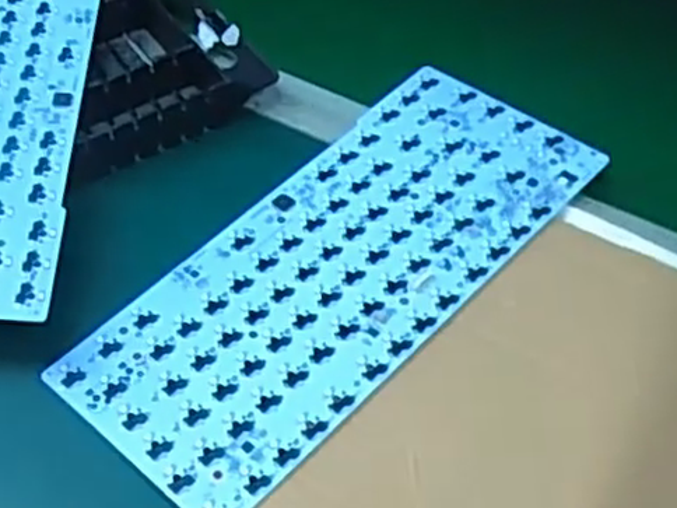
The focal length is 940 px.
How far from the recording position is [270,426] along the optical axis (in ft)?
1.413

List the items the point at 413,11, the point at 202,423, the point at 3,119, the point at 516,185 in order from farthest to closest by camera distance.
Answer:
the point at 413,11, the point at 516,185, the point at 3,119, the point at 202,423

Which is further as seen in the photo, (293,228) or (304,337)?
(293,228)

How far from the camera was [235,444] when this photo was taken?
0.423 metres

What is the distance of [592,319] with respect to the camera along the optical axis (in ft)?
1.635

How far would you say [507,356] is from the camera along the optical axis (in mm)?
479

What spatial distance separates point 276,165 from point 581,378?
0.688 feet

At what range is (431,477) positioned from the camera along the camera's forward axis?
1.408 feet

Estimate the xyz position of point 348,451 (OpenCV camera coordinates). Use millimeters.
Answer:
(4, 89, 429)

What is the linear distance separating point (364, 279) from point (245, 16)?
491 millimetres

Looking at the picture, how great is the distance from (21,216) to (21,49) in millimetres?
127

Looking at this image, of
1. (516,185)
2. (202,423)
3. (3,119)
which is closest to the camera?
(202,423)

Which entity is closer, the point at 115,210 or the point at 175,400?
the point at 175,400

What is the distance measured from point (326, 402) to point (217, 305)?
77 millimetres

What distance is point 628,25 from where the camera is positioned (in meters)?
0.894

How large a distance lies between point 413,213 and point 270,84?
11.9cm

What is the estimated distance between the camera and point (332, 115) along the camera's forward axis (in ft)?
1.898

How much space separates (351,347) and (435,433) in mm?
56

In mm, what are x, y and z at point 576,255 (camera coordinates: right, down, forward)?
(117, 1, 511)

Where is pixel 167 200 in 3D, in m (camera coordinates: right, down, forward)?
(-0.102, -0.032, 0.553)

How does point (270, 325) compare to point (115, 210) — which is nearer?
point (270, 325)

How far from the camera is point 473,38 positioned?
93.5 centimetres

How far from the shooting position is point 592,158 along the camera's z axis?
560mm
